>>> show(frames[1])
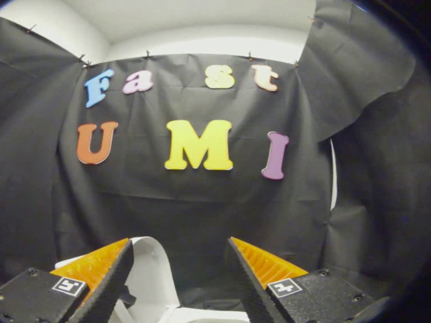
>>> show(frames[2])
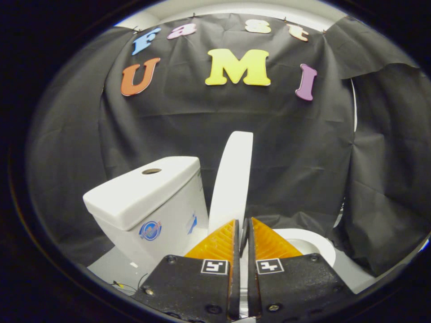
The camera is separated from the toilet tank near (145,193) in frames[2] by 196mm.
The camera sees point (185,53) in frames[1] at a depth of 1229mm.
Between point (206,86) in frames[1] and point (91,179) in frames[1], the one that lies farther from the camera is point (206,86) in frames[1].
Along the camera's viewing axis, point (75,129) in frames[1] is 1000mm out.
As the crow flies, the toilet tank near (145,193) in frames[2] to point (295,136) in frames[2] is 912mm.
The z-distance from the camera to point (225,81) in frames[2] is 739mm.
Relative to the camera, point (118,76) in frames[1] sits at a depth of 1140mm.
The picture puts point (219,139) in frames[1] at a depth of 1052mm.
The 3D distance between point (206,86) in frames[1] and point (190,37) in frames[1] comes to 1347mm.
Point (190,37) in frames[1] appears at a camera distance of 1733mm.
